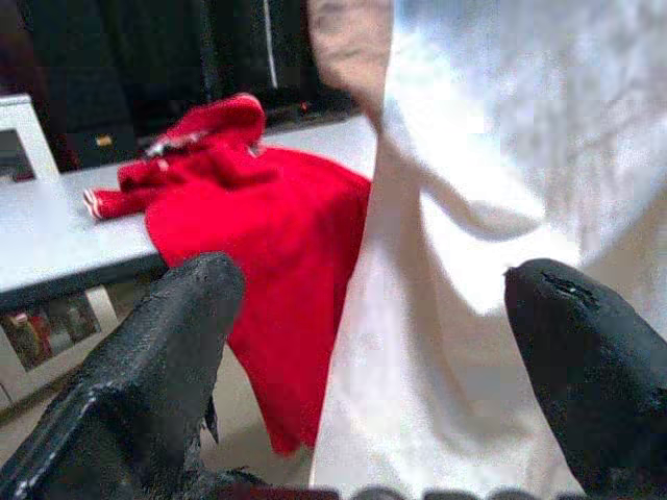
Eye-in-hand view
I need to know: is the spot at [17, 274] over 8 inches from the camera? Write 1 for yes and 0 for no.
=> 1
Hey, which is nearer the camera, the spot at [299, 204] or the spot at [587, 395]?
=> spot at [587, 395]
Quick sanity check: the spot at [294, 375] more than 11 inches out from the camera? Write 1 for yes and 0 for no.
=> 1
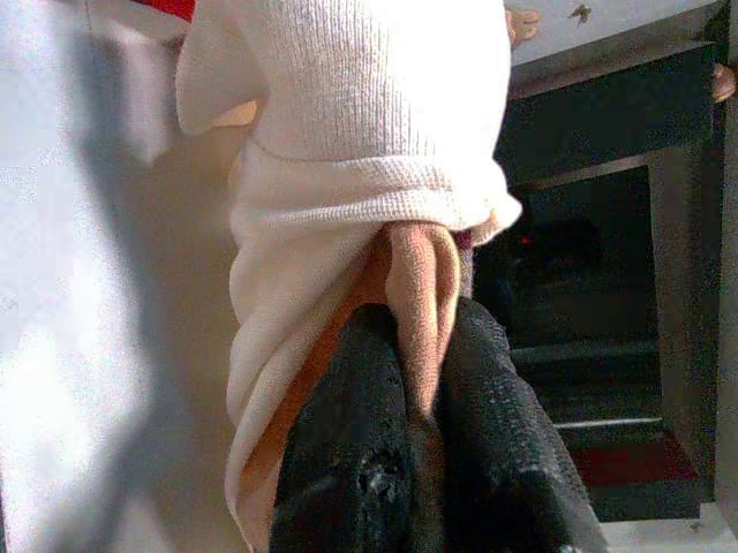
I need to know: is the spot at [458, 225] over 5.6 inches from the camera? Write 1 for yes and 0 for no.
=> 0
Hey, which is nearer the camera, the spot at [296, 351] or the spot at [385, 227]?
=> spot at [385, 227]
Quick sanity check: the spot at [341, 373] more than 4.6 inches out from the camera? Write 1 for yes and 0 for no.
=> 0
